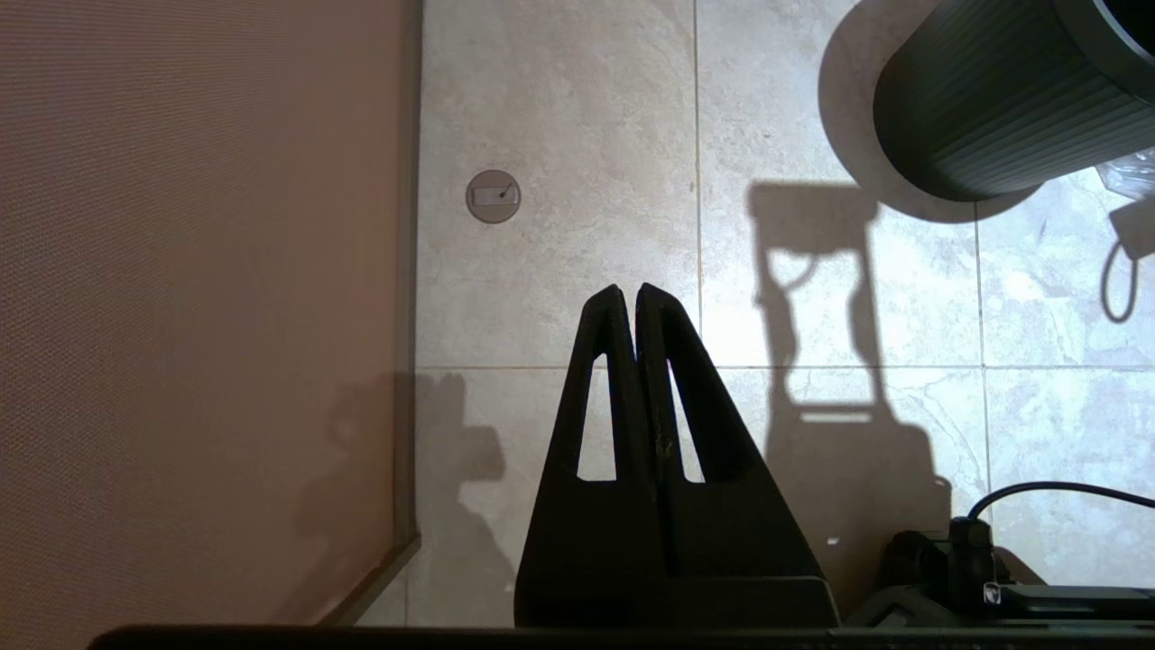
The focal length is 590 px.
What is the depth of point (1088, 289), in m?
0.62
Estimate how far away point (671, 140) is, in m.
0.64
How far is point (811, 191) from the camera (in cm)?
63.1
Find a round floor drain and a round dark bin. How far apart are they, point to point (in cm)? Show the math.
Round floor drain: at (491, 192), depth ≈ 62.9 cm
Round dark bin: at (1016, 87), depth ≈ 43.1 cm
Offset in the image plane ≈ 42.3 cm
Depth offset = 62.9 - 43.1 = 19.8 cm
Straight-line distance = √(offset in the image plane² + depth offset²) = √(42.3² + 19.8²) = 46.7 cm
